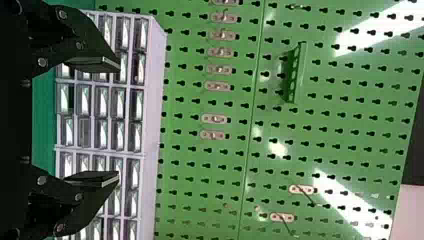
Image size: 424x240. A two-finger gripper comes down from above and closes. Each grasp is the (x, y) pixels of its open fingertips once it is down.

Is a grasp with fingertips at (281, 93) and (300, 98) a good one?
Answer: No

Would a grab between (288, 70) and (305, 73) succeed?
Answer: Yes

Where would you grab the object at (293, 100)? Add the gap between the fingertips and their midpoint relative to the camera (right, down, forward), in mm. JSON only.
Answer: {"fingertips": [[285, 80], [307, 74]], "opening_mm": 66, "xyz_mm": [244, -129, 628]}

